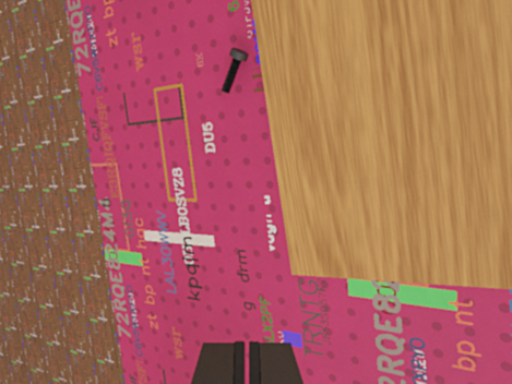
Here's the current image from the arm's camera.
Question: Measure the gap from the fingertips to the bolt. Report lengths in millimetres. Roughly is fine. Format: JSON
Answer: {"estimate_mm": 193}

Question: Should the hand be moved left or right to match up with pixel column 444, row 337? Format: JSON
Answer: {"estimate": "right"}

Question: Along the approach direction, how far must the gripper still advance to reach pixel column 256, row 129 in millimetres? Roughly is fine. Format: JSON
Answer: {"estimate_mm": 180}

